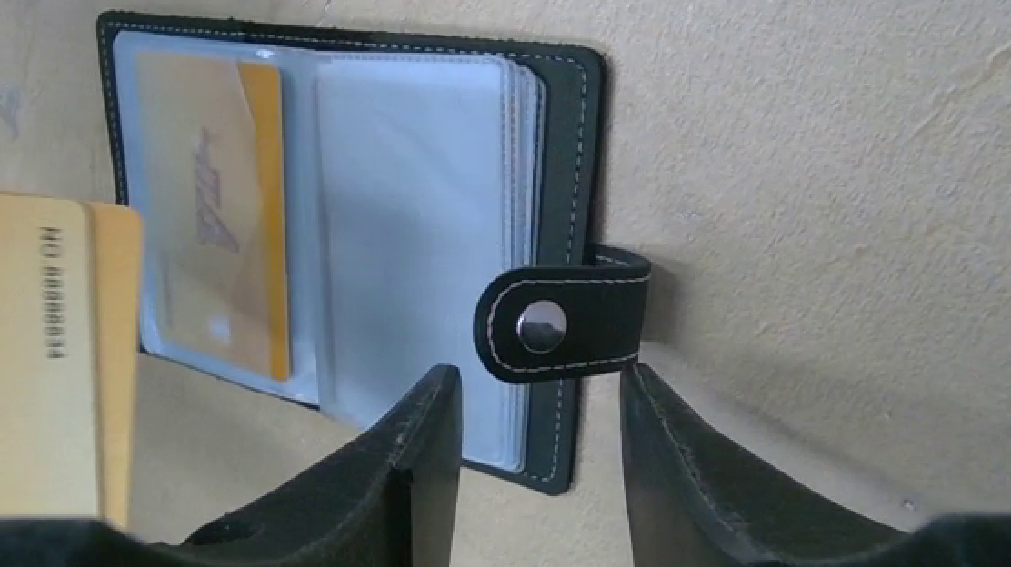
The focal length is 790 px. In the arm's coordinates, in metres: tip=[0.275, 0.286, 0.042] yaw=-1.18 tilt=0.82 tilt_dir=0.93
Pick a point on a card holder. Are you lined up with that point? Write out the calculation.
Card holder: at (444, 135)
Where the gripper would land if lowered straight down: (539, 379)
Offset right in the picture ≈ -0.035 m
Offset up in the picture ≈ 0.045 m
Picture right, in the arm's axes = (cos(yaw), sin(yaw)) = (cos(-1.18), sin(-1.18)) = (0.381, -0.925)
Picture up, in the arm's axes = (-sin(yaw), cos(yaw)) = (0.925, 0.381)
Move = offset right × picture right + offset up × picture up = -0.035 × (0.381, -0.925) + 0.045 × (0.925, 0.381) = (0.028, 0.050) m
New position = tip + move = (0.275, 0.286) + (0.028, 0.050) = (0.303, 0.336) m
Length of the move = √(0.028² + 0.050²) = 0.057 m
Lined up (within 0.02 m)? 0.057 ≥ 0.02, so no
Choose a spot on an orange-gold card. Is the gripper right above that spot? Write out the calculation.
Orange-gold card: at (213, 186)
Where the gripper would land if lowered straight down: (539, 379)
Offset right in the picture ≈ -0.113 m
Offset up in the picture ≈ 0.030 m
Picture right, in the arm's axes = (cos(yaw), sin(yaw)) = (cos(-1.18), sin(-1.18)) = (0.381, -0.925)
Picture up, in the arm's axes = (-sin(yaw), cos(yaw)) = (0.925, 0.381)
Move = offset right × picture right + offset up × picture up = -0.113 × (0.381, -0.925) + 0.030 × (0.925, 0.381) = (-0.015, 0.116) m
New position = tip + move = (0.275, 0.286) + (-0.015, 0.116) = (0.260, 0.402) m
Length of the move = √((-0.015)² + 0.116²) = 0.117 m
Lined up (within 0.02 m)? 0.117 ≥ 0.02, so no
